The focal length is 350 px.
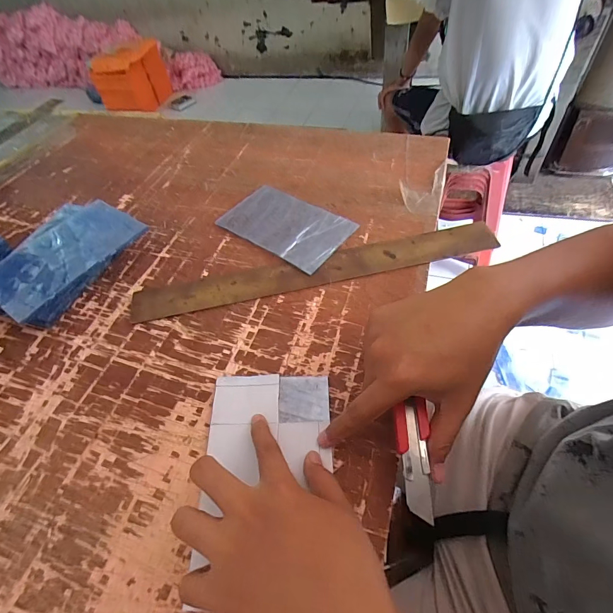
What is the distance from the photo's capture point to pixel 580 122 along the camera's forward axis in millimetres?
1692

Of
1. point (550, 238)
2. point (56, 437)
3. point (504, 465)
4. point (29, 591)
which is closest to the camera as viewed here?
point (29, 591)

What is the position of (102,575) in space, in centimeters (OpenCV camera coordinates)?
(-15.0, 19.8, 25.9)

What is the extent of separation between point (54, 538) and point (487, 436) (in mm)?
473

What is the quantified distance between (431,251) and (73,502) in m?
0.436

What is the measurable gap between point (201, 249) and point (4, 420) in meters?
0.271

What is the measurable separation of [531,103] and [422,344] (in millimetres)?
1129

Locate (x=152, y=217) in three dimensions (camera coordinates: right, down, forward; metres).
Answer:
(-0.226, -0.130, 0.518)

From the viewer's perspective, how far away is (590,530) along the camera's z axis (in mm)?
259

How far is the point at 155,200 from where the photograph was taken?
543mm

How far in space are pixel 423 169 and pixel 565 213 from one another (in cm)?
171.0

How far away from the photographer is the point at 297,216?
1.579ft

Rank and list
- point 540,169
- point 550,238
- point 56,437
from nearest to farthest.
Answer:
point 56,437 < point 550,238 < point 540,169

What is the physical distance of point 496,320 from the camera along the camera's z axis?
10.07 inches

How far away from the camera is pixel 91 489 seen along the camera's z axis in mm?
295

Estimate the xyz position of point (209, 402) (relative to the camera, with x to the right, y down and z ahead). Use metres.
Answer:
(-0.092, 0.091, 0.334)

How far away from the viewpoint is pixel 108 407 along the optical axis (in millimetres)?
339

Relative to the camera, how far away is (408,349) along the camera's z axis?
25.3 cm

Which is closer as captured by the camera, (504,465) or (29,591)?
(29,591)

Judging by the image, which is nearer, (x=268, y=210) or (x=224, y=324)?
(x=224, y=324)

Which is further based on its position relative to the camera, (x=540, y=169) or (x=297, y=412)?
(x=540, y=169)

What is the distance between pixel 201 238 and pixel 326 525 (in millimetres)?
384

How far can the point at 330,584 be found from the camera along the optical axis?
175 millimetres
